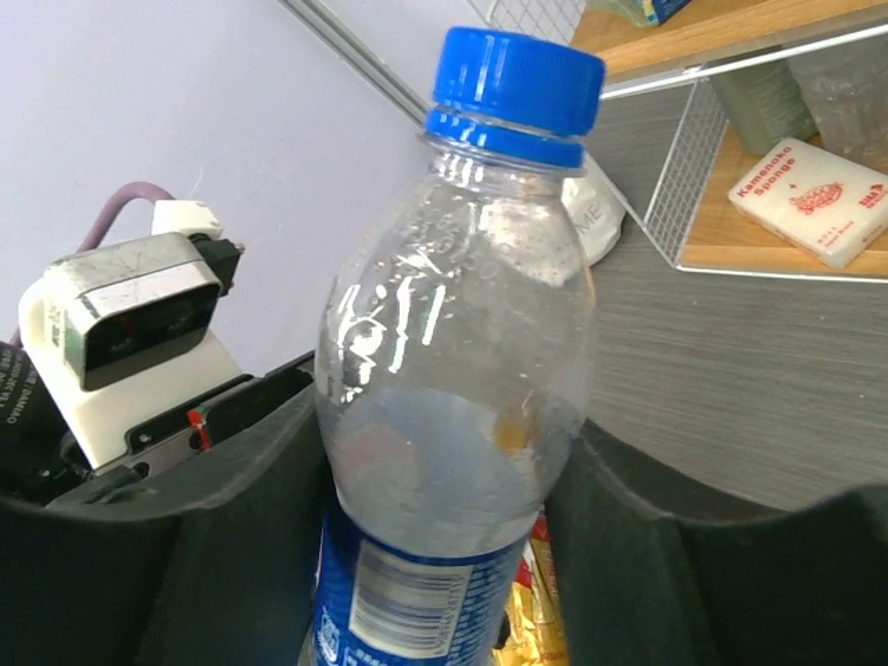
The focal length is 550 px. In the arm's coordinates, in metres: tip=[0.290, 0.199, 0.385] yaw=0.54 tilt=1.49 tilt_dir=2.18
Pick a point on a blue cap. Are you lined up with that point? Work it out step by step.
Blue cap: at (514, 86)
Spot straight below the gripper: (788, 578)
Gap right in the image ≈ 0.068 m, ignoring height (the point only appears left of the landing spot because of the viewpoint)
Gap up in the image ≈ 0.010 m
Image right, in the arm's axes = (cos(yaw), sin(yaw)) = (cos(0.54), sin(0.54)) = (0.858, 0.514)
Image up, in the arm's axes = (-sin(yaw), cos(yaw)) = (-0.514, 0.858)
Move = gap right · image right + gap up · image up = 0.068 · (0.858, 0.514) + 0.010 · (-0.514, 0.858) = (0.053, 0.044) m
New position = tip + move = (0.290, 0.199) + (0.053, 0.044) = (0.343, 0.243) m
Length of the move = √(0.053² + 0.044²) = 0.069 m
Lined up (within 0.02 m)? 0.069 ≥ 0.02, so no
